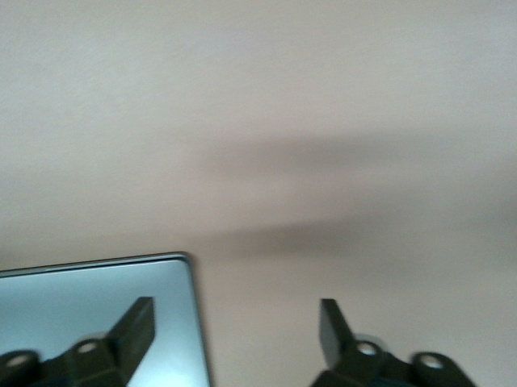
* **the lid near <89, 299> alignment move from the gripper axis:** 147 mm left, 52 mm down.
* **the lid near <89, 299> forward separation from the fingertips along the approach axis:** 120 mm.
